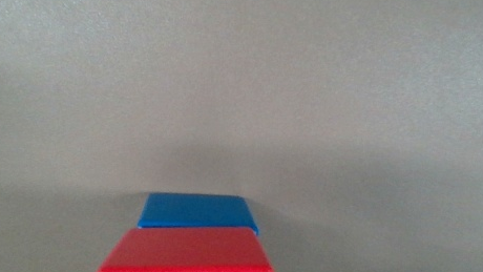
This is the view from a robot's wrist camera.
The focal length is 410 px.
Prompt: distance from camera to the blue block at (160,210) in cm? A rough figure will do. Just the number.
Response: 18

